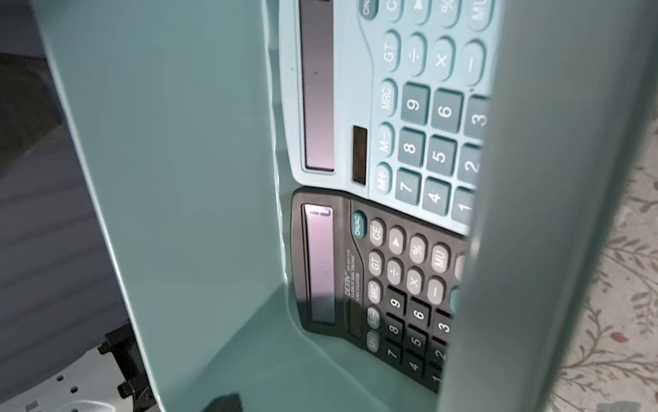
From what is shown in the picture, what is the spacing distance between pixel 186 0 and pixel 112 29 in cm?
3.7

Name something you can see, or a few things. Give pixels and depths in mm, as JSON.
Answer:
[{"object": "light-blue calculator", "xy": [401, 80], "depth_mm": 186}, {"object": "black calculator", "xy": [385, 277], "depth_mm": 236}]

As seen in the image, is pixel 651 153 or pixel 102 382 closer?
pixel 651 153

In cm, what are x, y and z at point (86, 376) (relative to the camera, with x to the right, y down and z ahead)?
(-24.1, 15.9, 42.3)

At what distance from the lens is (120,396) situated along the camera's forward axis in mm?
420

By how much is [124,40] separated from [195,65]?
0.115 ft

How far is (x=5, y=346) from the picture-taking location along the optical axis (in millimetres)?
646

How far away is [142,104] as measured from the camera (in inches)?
7.70

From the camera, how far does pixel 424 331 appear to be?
229mm

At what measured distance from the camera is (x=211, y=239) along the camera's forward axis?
25.2cm

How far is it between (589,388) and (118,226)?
25.8 centimetres

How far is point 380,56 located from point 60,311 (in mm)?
705

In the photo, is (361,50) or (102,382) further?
(102,382)

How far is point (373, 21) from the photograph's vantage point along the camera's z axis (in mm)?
184

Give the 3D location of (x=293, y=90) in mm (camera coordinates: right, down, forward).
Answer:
(-19, -62, 225)

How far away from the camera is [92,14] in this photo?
16.6 centimetres

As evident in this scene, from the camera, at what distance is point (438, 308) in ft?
0.71

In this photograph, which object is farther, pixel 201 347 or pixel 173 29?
pixel 201 347
